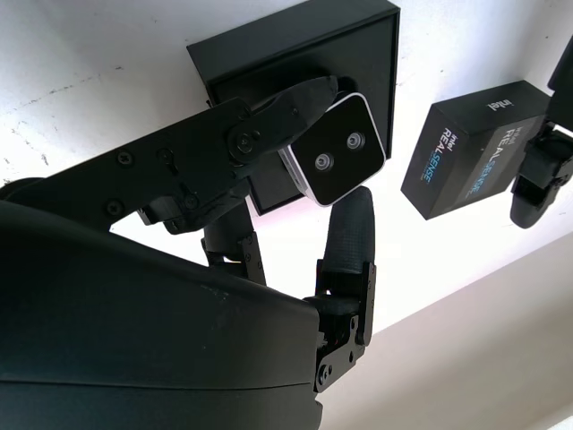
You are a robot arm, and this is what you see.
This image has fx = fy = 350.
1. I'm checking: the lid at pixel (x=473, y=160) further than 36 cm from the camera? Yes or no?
No
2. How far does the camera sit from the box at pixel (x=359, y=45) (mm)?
145 mm
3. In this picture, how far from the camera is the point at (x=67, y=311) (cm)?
4.9 cm
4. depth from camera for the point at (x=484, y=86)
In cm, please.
24.7 cm
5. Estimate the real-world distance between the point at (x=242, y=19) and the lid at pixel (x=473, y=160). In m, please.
0.178 m
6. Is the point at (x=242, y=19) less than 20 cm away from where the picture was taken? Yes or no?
Yes
